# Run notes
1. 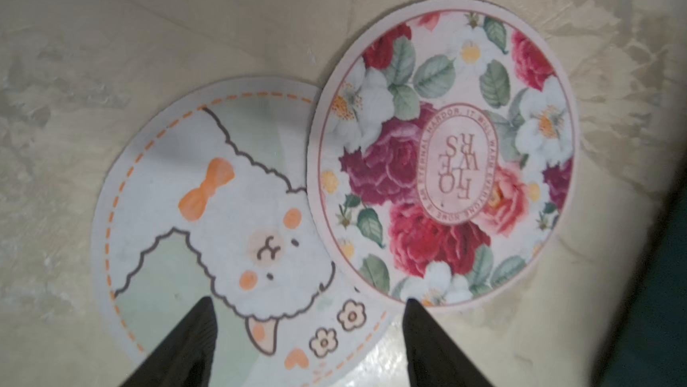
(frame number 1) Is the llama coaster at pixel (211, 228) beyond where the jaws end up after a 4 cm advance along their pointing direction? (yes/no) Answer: Yes.
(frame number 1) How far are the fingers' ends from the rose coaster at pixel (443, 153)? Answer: 10.9 cm.
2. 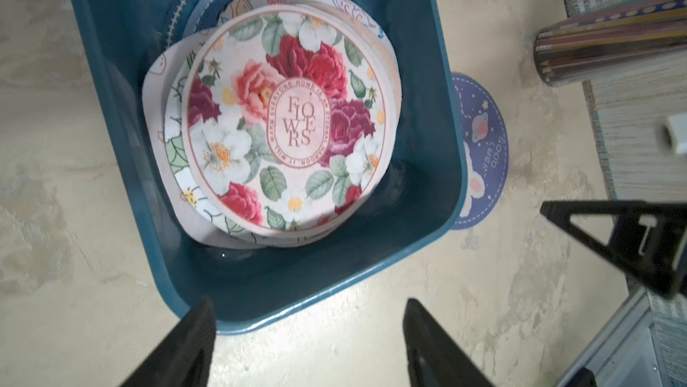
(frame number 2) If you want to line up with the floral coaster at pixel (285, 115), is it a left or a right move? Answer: Left.
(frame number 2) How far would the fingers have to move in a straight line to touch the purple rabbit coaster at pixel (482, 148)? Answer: 31.3 cm.
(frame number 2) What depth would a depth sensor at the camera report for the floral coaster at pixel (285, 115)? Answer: 21.6 cm.
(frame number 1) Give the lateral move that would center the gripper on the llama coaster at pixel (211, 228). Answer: Left: 5.9 cm.
